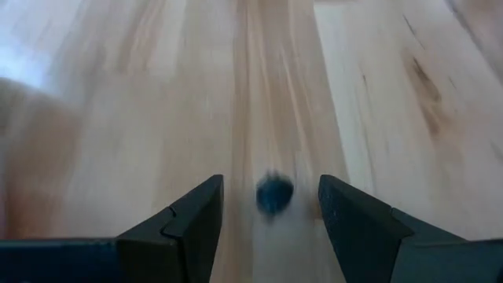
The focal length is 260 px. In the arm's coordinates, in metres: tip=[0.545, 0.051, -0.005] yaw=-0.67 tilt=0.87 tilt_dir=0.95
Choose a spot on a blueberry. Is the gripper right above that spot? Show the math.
Blueberry: at (275, 187)
Where the gripper would land: (277, 188)
Error right in the picture ~ -0.001 m
Error up in the picture ~ -0.002 m
Picture right, in the arm's axes = (cos(yaw), sin(yaw)) = (cos(-0.67), sin(-0.67)) = (0.784, -0.621)
Picture up, in the arm's axes = (-sin(yaw), cos(yaw)) = (0.621, 0.784)
Move = error right * picture right + error up * picture up = -0.001 * (0.784, -0.621) + (-0.002) * (0.621, 0.784) = (-0.002, -0.001) m
Goal = tip + move = (0.545, 0.051) + (-0.002, -0.001) = (0.543, 0.050) m
Length of the move = sqrt((-0.002)**2 + (-0.001)**2) = 0.002 m
Lined up (within 0.02 m)? 0.002 < 0.02, so yes
